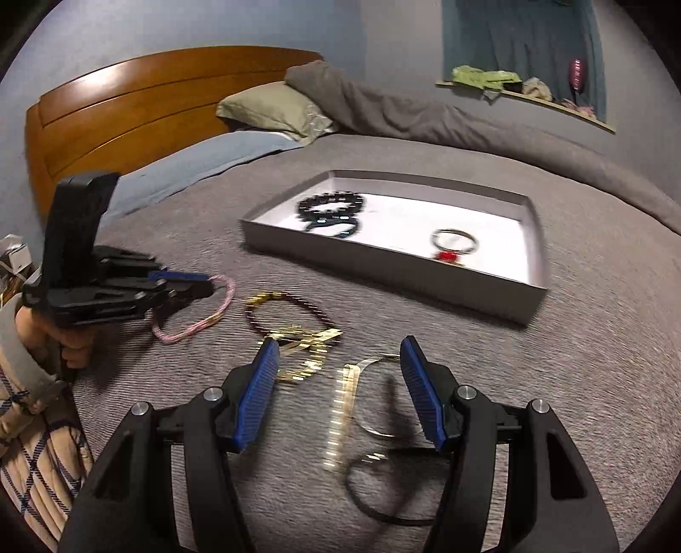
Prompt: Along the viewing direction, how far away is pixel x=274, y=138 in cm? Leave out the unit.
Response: 76.6

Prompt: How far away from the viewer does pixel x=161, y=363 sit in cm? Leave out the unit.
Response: 16.2

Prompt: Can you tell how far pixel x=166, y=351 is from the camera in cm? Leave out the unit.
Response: 16.9

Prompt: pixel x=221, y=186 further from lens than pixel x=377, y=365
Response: Yes

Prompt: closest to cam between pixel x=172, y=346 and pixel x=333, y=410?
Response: pixel x=333, y=410

